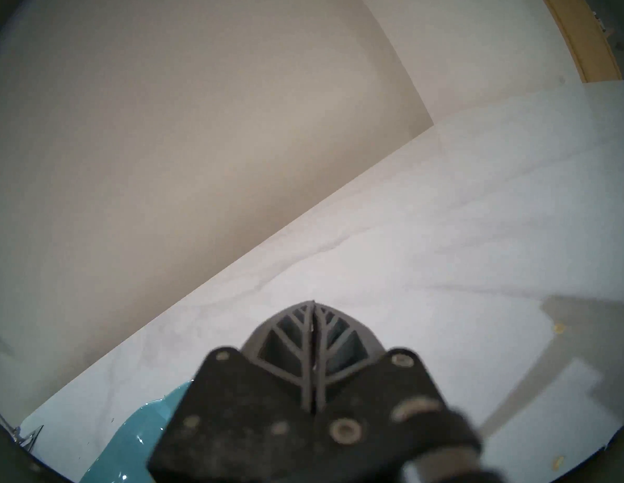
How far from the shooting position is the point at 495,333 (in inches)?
5.54

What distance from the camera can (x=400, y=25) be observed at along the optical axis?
0.73 meters

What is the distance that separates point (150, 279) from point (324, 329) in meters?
0.97

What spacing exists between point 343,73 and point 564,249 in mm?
898

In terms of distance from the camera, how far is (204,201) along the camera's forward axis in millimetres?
843

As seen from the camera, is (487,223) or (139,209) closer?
(487,223)

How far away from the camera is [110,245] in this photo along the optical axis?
812mm

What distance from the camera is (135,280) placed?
857 mm

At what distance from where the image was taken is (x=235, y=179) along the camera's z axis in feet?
2.77

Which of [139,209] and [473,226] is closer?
[473,226]

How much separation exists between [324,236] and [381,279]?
0.768 feet

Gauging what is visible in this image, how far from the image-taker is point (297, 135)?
2.785 ft

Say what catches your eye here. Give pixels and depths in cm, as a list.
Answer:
- teal-blue bowl (131,442): 18.0 cm

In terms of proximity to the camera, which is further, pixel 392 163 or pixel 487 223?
pixel 392 163

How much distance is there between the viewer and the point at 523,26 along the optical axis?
0.41 m

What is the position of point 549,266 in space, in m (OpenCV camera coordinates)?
(0.164, 0.018, 0.150)

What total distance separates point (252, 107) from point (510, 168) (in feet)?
2.50

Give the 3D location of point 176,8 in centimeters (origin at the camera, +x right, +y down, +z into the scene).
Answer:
(-44.6, -75.9, 65.9)
